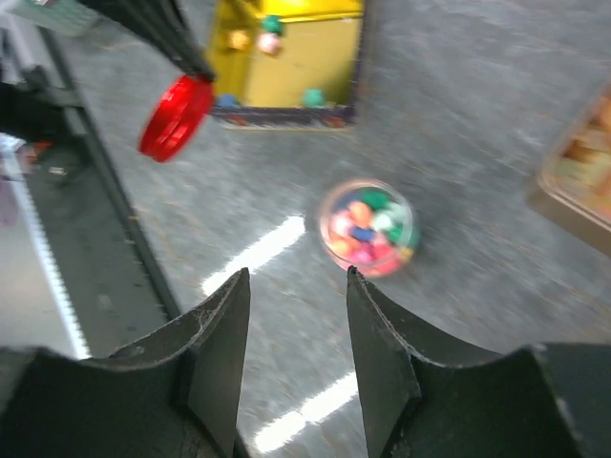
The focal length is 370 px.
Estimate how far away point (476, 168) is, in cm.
36.1
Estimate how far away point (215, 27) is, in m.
0.424
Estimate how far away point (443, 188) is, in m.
0.367
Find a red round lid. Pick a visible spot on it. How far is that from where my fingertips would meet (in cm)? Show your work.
Where the fingertips would meet: pixel (298, 282), depth ~ 14.9 cm
Red round lid: pixel (185, 104), depth ~ 21.3 cm
Forward = object depth - fingertip depth = 21.3 - 14.9 = 6.4 cm
Right of the fingertips ~ -6.6 cm
Down from the fingertips ~ -9.3 cm
Distance = sqrt(forward**2 + right**2 + down**2) = sqrt(6.4**2 + (-6.6)**2 + (-9.3)**2) = 13.1 cm
